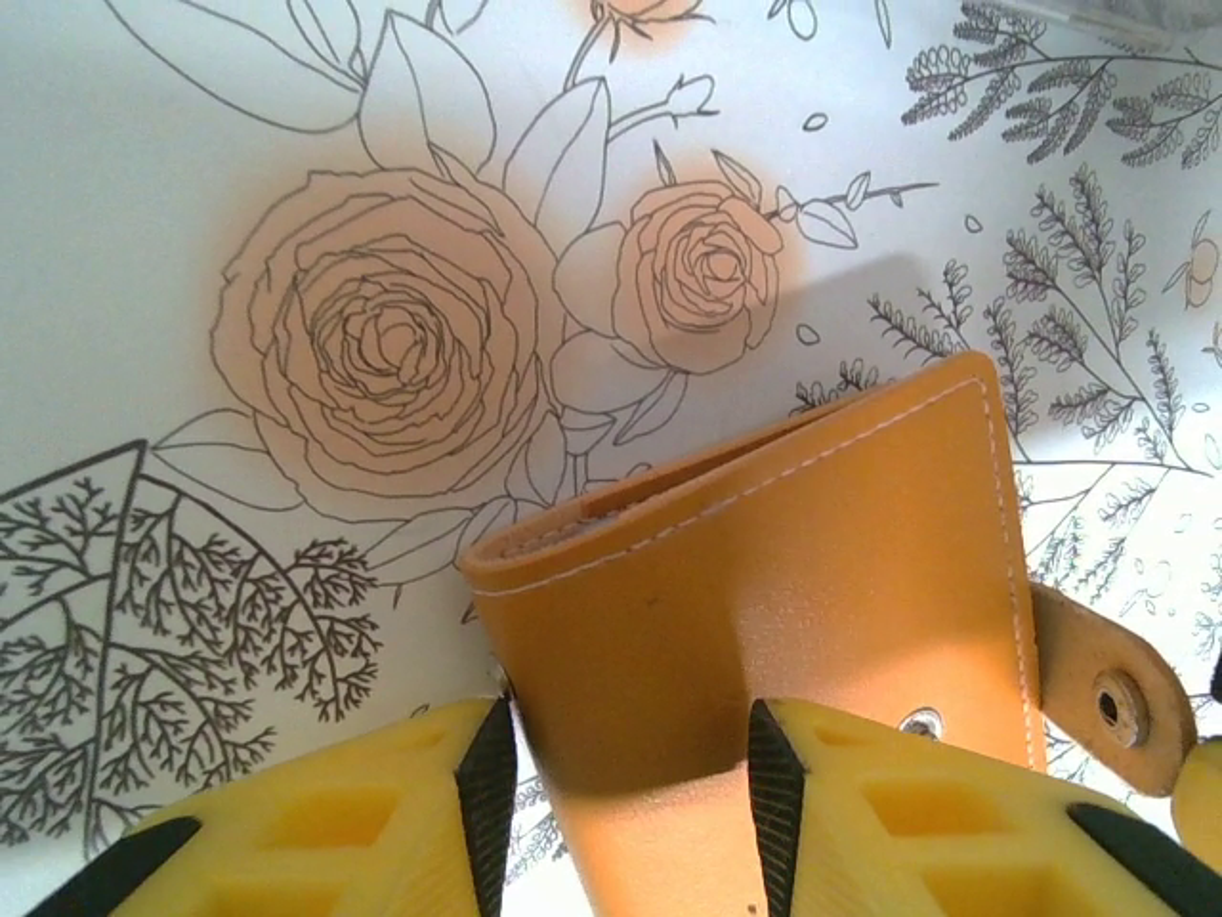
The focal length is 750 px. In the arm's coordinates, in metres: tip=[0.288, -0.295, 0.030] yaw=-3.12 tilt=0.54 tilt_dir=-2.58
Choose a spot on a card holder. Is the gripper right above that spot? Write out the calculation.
Card holder: pixel (802, 574)
Where the gripper would land: (631, 732)
Gap right in the image ≈ 0.021 m
Gap up in the image ≈ 0.019 m
Image right, in the arm's axes = (cos(yaw), sin(yaw)) = (cos(-3.12), sin(-3.12)) = (-1.000, -0.022)
Image up, in the arm's axes = (-sin(yaw), cos(yaw)) = (0.022, -1.000)
Move = gap right × image right + gap up × image up = 0.021 × (-1.000, -0.022) + 0.019 × (0.022, -1.000) = (-0.021, -0.019) m
Goal = tip + move = (0.288, -0.295) + (-0.021, -0.019) = (0.267, -0.314) m
Distance to move = √((-0.021)² + (-0.019)²) = 0.028 m
Lined up (within 0.02 m)? 0.028 ≥ 0.02, so no
